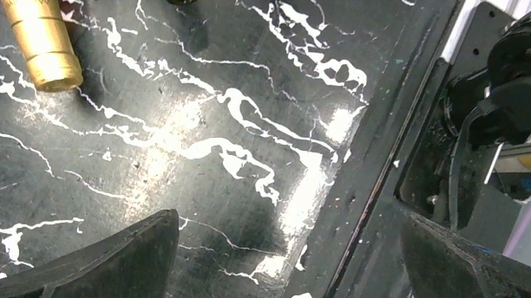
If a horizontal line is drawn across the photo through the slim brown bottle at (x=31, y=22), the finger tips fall below it.
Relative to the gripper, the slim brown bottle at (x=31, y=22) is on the left.
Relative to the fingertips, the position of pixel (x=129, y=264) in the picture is lower.
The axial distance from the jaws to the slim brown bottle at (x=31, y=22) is 0.128 m.
